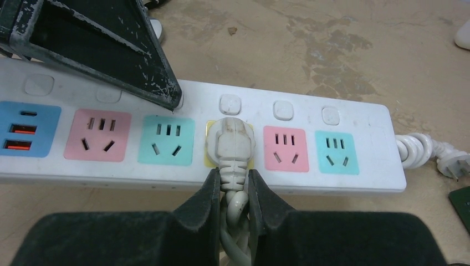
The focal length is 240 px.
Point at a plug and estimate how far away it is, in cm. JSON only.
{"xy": [230, 143], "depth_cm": 14.1}
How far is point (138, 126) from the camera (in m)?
0.156
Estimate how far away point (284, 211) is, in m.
0.085
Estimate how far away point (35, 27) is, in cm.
10.2
